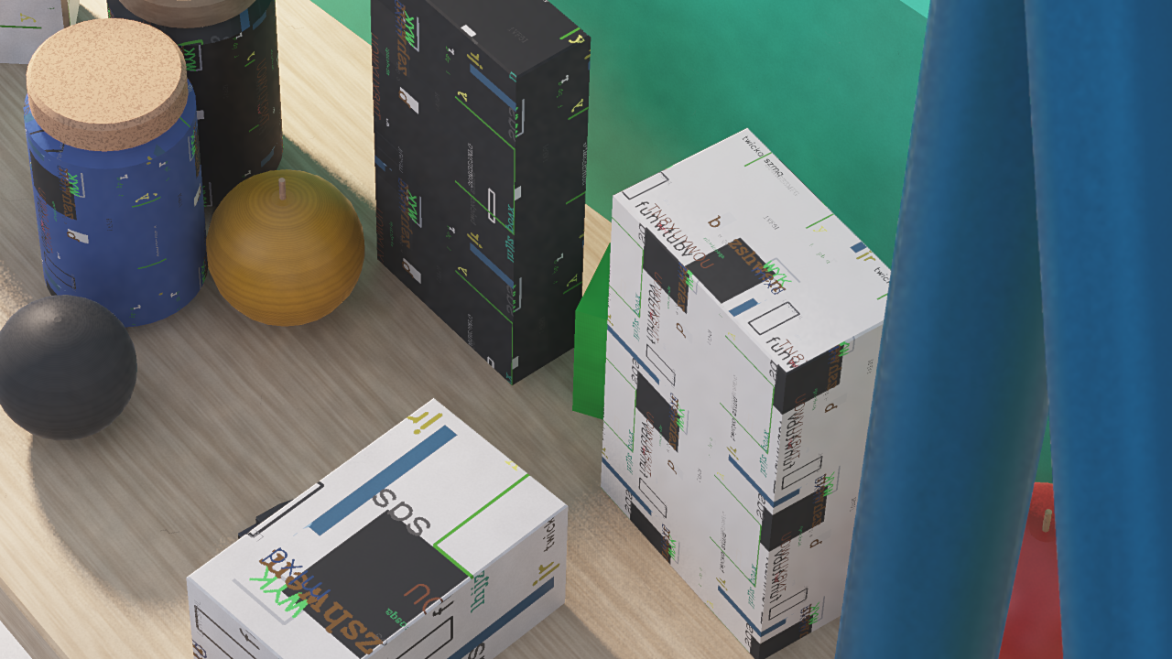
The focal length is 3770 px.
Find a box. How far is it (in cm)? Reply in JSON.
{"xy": [741, 384], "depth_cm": 132.1}
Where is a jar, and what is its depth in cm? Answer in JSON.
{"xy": [116, 168], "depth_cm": 144.0}
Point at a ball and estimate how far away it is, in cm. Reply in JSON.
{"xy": [65, 367], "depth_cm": 143.6}
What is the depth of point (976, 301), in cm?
91.7
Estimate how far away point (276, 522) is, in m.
1.376
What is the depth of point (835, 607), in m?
1.421
